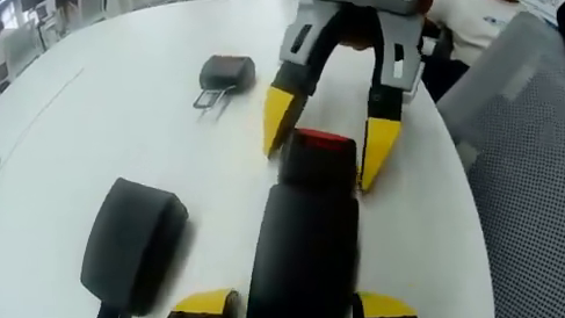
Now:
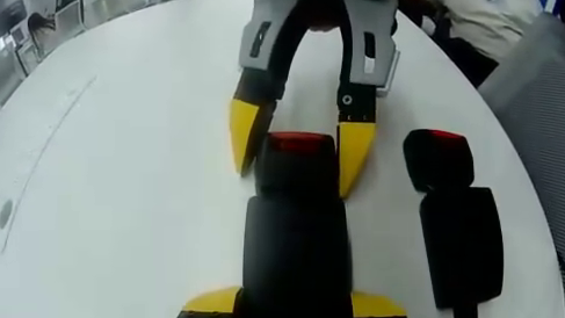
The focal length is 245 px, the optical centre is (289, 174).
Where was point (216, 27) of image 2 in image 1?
[189, 31]
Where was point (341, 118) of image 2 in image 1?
moved
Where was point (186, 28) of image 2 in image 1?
[166, 30]
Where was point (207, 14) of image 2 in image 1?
[190, 18]
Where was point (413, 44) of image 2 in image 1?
hidden
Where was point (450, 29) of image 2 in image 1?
[452, 51]
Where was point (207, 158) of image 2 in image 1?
[120, 140]
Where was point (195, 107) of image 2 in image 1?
[133, 100]
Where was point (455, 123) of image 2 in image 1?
hidden
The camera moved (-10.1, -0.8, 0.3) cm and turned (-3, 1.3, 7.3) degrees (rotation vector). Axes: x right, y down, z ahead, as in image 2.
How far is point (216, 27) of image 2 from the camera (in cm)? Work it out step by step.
Same point in image 1: (189, 31)
Lens distortion: too large to triangulate
Estimated depth ≈ 34.0 cm
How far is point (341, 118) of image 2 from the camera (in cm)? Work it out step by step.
Same point in image 1: it moved, so can't triangulate
Estimated depth ≈ 14.1 cm
